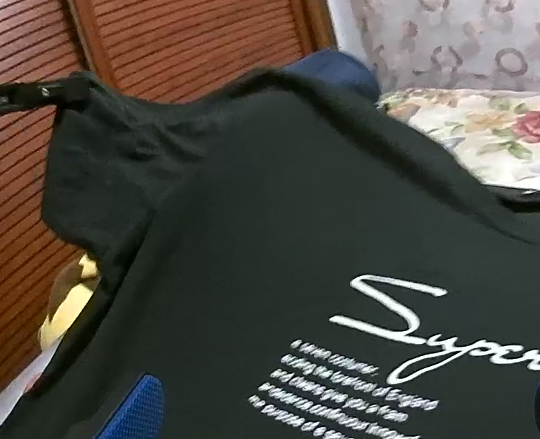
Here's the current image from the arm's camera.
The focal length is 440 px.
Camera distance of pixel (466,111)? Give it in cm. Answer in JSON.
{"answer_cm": 88.6}
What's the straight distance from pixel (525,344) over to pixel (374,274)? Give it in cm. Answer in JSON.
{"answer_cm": 6.3}
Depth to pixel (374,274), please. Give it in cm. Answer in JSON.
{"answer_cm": 16.5}
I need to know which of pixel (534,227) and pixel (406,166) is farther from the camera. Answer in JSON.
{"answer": "pixel (406,166)"}
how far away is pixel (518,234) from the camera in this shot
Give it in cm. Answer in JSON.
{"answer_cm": 14.9}
